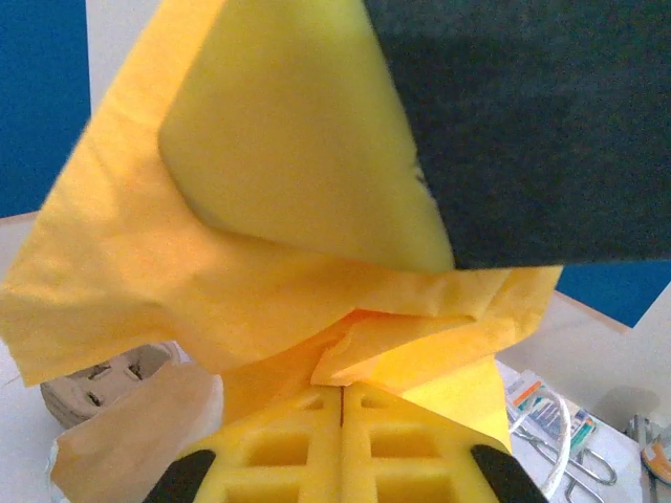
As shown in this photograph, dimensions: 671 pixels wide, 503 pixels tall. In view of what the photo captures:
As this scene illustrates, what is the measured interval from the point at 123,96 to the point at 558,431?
665 millimetres

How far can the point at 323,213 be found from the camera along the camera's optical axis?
4.4 centimetres

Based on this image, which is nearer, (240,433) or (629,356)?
(240,433)

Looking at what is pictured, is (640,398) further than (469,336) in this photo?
Yes

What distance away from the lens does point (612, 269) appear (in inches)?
23.84

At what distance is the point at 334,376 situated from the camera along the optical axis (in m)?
0.084

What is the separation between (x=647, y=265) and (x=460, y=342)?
0.643 metres

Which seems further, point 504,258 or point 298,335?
point 298,335

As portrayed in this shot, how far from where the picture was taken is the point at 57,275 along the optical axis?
62mm

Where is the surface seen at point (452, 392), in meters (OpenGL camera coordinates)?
(0.029, -0.036, -0.103)

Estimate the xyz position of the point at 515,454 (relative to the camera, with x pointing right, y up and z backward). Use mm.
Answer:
(227, -258, -517)

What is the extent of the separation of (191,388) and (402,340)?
136 mm

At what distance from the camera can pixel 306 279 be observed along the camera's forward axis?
65mm

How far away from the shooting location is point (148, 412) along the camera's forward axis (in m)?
0.170

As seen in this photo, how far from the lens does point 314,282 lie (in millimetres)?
66

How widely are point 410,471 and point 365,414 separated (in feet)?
0.057

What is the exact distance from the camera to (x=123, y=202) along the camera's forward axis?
0.195ft

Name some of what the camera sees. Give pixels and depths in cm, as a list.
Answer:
- napkin [263, 263]: 6.2 cm
